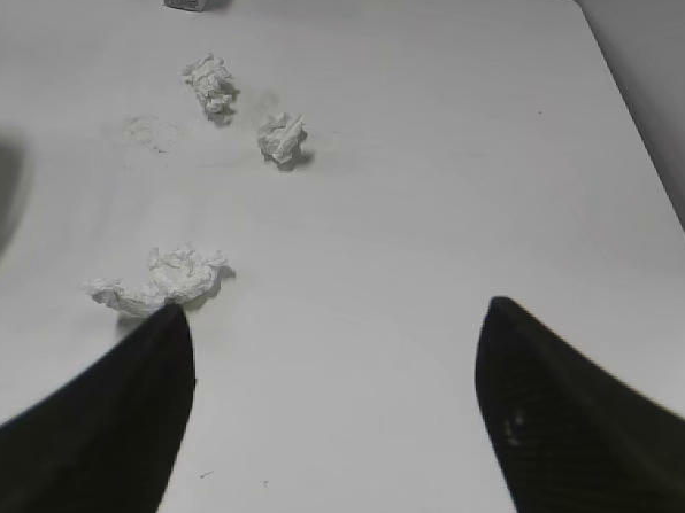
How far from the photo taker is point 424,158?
17.74 inches

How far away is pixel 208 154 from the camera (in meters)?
0.44

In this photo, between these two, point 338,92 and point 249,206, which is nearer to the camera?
point 249,206

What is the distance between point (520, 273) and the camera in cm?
39.0

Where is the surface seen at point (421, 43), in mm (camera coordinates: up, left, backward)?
(211, -78, -549)

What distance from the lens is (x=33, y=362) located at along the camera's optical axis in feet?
1.07

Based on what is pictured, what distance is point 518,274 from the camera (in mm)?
390

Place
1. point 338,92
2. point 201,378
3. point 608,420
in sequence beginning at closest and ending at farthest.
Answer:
1. point 608,420
2. point 201,378
3. point 338,92

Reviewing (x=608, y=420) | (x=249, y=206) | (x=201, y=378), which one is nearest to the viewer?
(x=608, y=420)

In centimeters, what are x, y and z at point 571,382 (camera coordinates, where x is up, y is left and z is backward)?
(-1.9, -3.4, -8.6)

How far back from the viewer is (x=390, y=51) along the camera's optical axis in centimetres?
53.6

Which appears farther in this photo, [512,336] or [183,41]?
[183,41]

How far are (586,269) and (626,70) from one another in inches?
10.23

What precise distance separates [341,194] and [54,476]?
364mm

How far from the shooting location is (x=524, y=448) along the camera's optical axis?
10.0 cm

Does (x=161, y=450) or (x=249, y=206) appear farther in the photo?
(x=249, y=206)

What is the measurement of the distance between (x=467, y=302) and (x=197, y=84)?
0.898 feet

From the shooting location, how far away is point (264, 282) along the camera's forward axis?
14.55 inches

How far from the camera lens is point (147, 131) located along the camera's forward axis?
445mm

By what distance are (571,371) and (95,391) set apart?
0.237ft

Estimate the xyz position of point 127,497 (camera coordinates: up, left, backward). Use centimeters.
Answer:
(-3.6, 3.3, -8.8)

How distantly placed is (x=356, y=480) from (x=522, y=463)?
0.22 m

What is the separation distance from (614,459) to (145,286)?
0.33 meters
